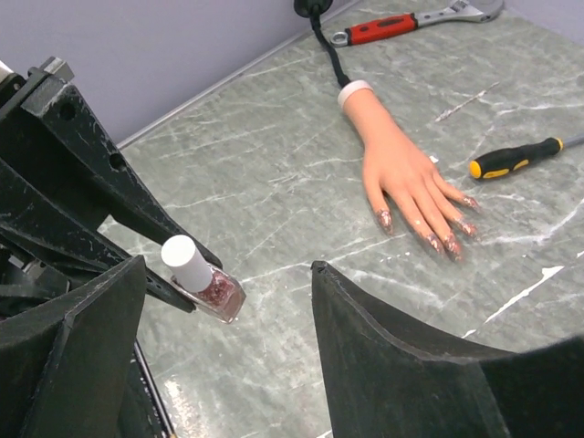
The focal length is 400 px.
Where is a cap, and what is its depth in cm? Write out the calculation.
Position in the image: (182, 257)
Endpoints: (173, 273), (201, 254)
Span in the image = √((201 − 173)² + (273 − 254)²) = 34 px
True span ≈ 1.5 cm
Distance from the camera = focal length × true span / span in the image = 400 × 1.5 / 34 = 17.6 cm
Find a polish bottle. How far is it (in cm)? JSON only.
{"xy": [203, 282], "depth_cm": 19.1}
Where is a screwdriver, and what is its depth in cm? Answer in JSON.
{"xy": [499, 161], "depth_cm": 44.8}
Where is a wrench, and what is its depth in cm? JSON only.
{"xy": [367, 29], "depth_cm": 63.5}
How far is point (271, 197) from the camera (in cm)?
53.6
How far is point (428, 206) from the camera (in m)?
0.447
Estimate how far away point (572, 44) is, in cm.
53.7
